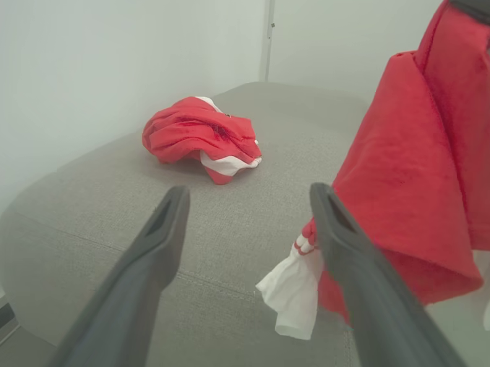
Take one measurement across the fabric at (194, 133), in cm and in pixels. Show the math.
Actual span ≈ 17.9 cm
Endpoints: (152, 117), (261, 159)
Span in the image = √((261 − 152)² + (159 − 117)²) = 117 px
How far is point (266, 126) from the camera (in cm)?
67.6
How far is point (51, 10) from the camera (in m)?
0.548
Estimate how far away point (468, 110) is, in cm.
16.8
